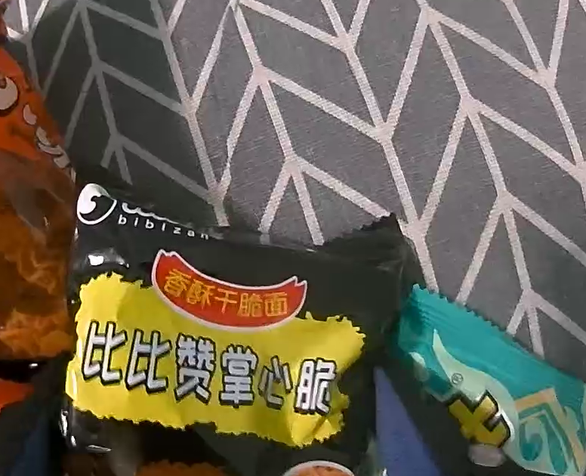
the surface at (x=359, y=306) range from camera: 3.9 in
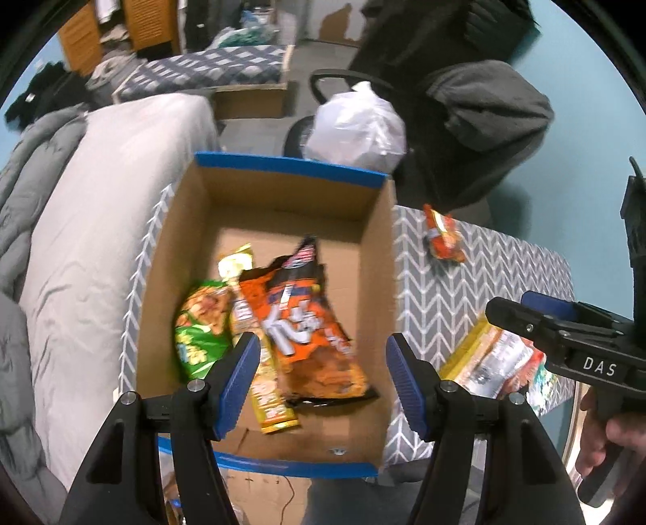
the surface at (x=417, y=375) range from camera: 3.3 in
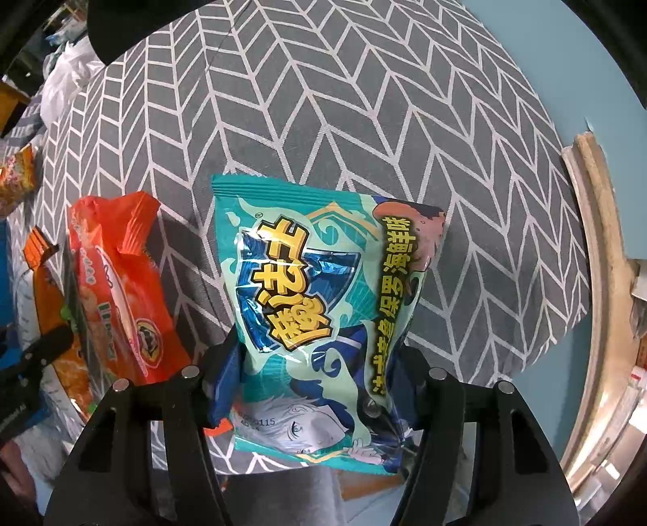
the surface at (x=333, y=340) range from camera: 3.5 in
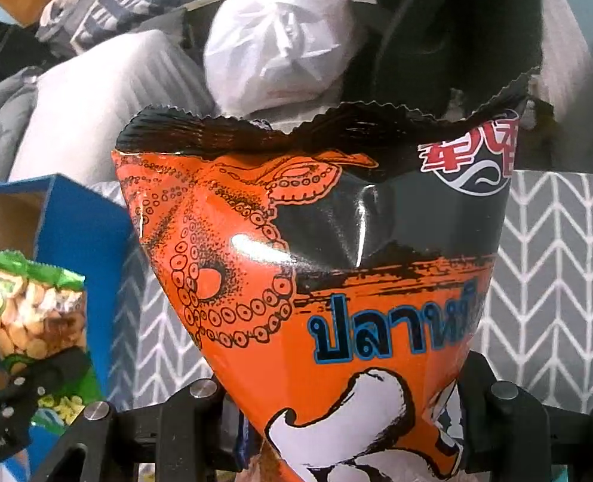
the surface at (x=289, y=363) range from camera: 2.5 in
